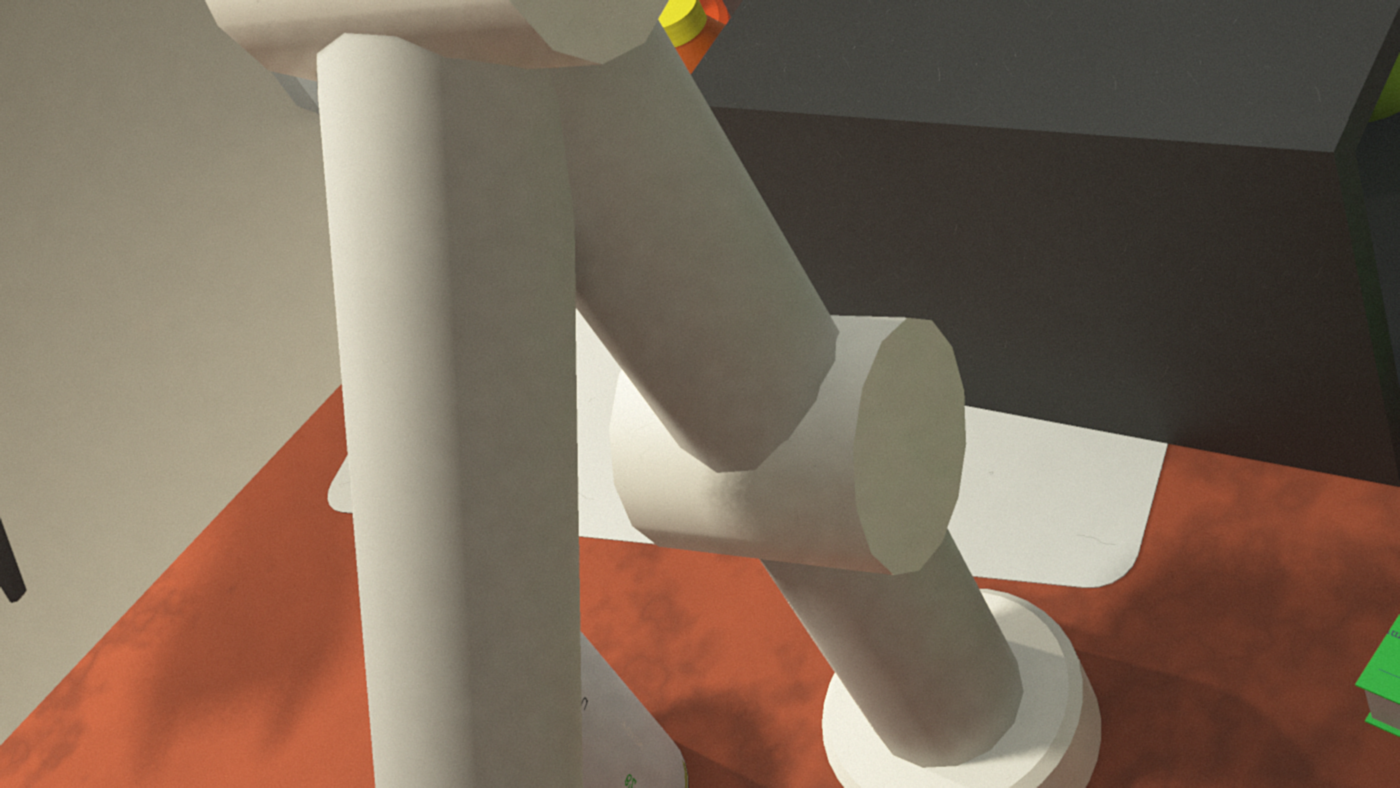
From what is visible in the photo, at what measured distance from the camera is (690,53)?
84.1cm

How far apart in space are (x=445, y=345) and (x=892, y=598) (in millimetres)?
197

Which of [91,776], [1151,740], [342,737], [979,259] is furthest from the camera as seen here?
[91,776]

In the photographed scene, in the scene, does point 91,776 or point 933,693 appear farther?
point 91,776

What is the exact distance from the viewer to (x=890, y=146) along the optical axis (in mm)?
619

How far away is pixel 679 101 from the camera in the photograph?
396 mm

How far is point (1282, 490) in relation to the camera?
0.649 meters

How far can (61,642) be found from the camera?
2116mm

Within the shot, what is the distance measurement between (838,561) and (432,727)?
12.4 centimetres

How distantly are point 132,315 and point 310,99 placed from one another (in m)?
0.434

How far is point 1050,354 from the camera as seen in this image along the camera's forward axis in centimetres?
67.4

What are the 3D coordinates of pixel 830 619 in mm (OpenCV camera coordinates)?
(40, 70, 529)

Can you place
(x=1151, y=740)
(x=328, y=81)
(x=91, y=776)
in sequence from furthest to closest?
(x=91, y=776), (x=1151, y=740), (x=328, y=81)

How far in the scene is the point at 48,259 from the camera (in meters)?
2.749

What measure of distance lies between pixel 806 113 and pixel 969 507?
0.599 ft

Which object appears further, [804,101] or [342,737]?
[342,737]

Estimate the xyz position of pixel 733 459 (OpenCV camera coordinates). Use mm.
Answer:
(9, 18, 470)

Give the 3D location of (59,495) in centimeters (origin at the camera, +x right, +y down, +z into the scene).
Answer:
(-87.1, 13.8, 231.9)

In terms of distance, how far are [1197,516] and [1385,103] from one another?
193mm

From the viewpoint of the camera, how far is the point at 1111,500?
0.677 m

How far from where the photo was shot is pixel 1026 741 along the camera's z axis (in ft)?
1.921

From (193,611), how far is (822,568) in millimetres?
462

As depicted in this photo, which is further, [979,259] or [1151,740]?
[979,259]
